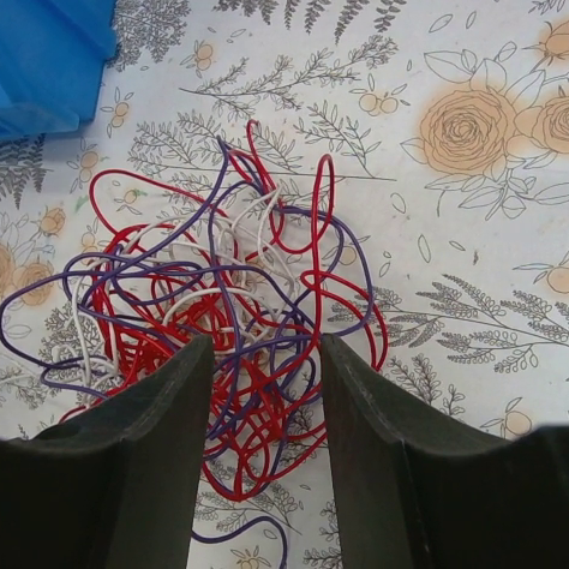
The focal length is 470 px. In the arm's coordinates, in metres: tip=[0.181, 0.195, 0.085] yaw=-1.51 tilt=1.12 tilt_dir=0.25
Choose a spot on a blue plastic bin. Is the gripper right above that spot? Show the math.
Blue plastic bin: pixel (28, 52)
Spot straight below the gripper: (326, 358)
Gap right in the image ≈ -0.134 m
Gap up in the image ≈ 0.152 m
Image right, in the arm's axes = (cos(yaw), sin(yaw)) = (cos(-1.51), sin(-1.51)) = (0.061, -0.998)
Image up, in the arm's axes = (-sin(yaw), cos(yaw)) = (0.998, 0.061)
Move = gap right × image right + gap up × image up = -0.134 × (0.061, -0.998) + 0.152 × (0.998, 0.061) = (0.144, 0.143) m
Target = tip + move = (0.181, 0.195) + (0.144, 0.143) = (0.325, 0.338) m
Length of the move = √(0.144² + 0.143²) = 0.203 m
Lined up (within 0.02 m)? 0.203 ≥ 0.02, so no
